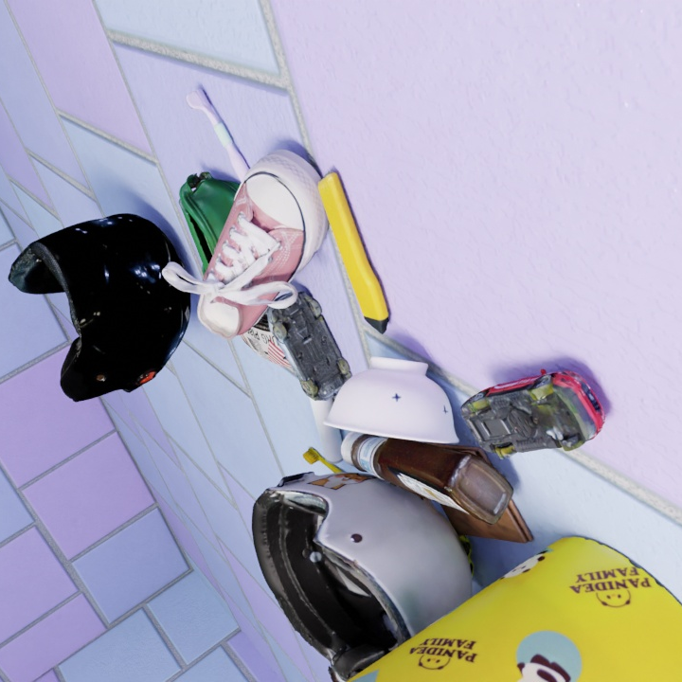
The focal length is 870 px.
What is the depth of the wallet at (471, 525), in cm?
80.9
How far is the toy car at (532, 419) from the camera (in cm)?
60.7
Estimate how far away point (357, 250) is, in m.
0.74
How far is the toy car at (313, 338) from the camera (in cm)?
90.9
